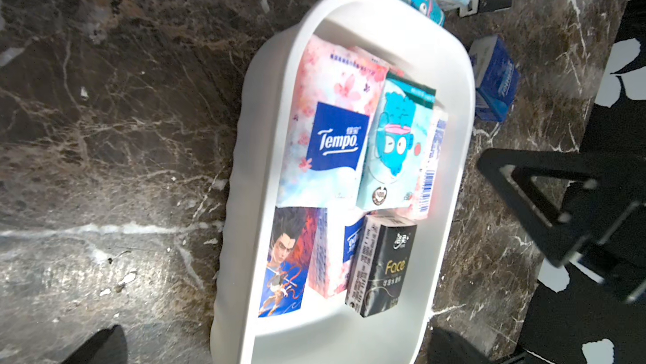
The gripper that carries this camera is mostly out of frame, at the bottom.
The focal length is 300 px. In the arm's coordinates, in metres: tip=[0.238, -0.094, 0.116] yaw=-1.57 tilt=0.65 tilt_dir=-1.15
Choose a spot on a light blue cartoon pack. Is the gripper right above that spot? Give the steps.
Light blue cartoon pack: pixel (399, 137)
Spot straight below the gripper: (185, 233)
Error right in the picture ≈ 0.103 m
Error up in the picture ≈ 0.053 m
Picture right, in the arm's axes = (cos(yaw), sin(yaw)) = (cos(-1.57), sin(-1.57)) = (0.001, -1.000)
Picture up, in the arm's axes = (-sin(yaw), cos(yaw)) = (1.000, 0.001)
Move = error right · picture right + error up · picture up = 0.103 · (0.001, -1.000) + 0.053 · (1.000, 0.001) = (0.053, -0.103) m
Goal = tip + move = (0.238, -0.094) + (0.053, -0.103) = (0.291, -0.197) m
Length of the move = √(0.053² + (-0.103)²) = 0.116 m
Lined up (within 0.02 m)? 0.116 ≥ 0.02, so no
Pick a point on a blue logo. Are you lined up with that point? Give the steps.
Blue logo: pixel (340, 126)
Spot straight below the gripper: (185, 233)
Error right in the picture ≈ 0.057 m
Error up in the picture ≈ 0.061 m
Picture right, in the arm's axes = (cos(yaw), sin(yaw)) = (cos(-1.57), sin(-1.57)) = (0.001, -1.000)
Picture up, in the arm's axes = (-sin(yaw), cos(yaw)) = (1.000, 0.001)
Move = error right · picture right + error up · picture up = 0.057 · (0.001, -1.000) + 0.061 · (1.000, 0.001) = (0.061, -0.057) m
Goal = tip + move = (0.238, -0.094) + (0.061, -0.057) = (0.299, -0.151) m
Length of the move = √(0.061² + (-0.057)²) = 0.083 m
Lined up (within 0.02 m)? 0.083 ≥ 0.02, so no
